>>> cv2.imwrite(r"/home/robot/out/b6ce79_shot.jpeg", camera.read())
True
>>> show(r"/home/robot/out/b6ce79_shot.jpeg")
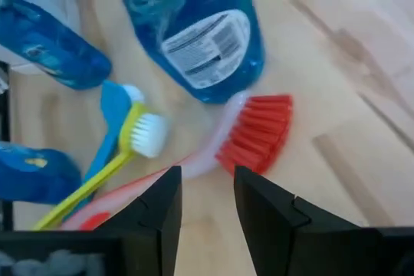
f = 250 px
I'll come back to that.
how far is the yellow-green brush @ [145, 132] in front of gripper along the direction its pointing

about 3.7 in

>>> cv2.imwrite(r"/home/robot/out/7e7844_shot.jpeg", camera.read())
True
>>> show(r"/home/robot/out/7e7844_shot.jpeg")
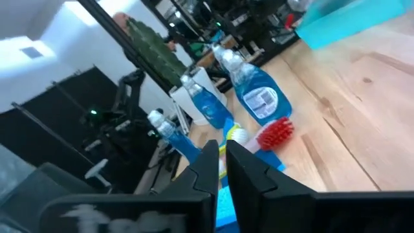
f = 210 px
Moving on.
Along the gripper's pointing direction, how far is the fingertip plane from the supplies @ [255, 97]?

about 10.7 in

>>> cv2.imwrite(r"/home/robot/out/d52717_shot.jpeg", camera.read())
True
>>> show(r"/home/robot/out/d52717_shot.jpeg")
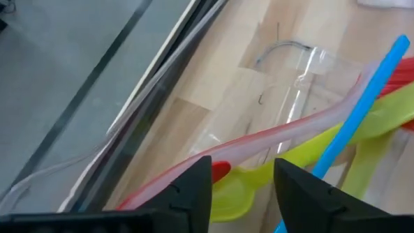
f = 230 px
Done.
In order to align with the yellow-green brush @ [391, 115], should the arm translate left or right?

right

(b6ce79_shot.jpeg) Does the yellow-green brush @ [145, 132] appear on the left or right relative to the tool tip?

left

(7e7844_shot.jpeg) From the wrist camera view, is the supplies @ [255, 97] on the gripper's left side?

no

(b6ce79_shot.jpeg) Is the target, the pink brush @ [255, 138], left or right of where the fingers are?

right

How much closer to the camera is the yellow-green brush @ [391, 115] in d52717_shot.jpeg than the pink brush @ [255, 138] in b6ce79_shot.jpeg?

1.3 in

